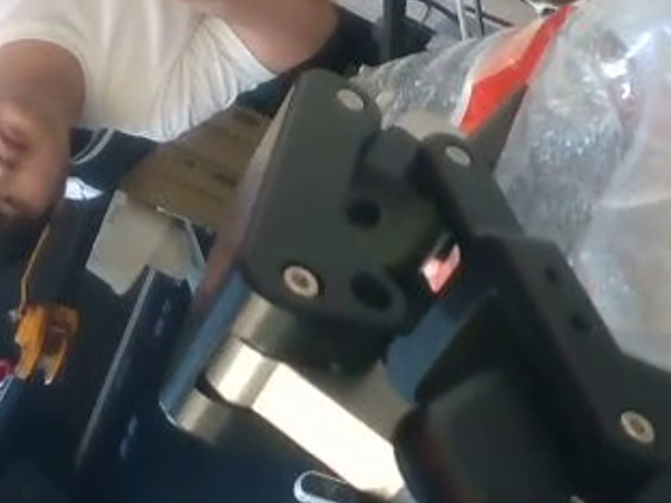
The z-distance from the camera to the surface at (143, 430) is 4080 mm.
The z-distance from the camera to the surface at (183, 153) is 3398 mm.
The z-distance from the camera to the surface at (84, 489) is 4444 mm.
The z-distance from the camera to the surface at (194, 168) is 3416 mm.
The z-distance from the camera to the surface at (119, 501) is 4040 mm.
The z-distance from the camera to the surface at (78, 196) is 2127 mm.
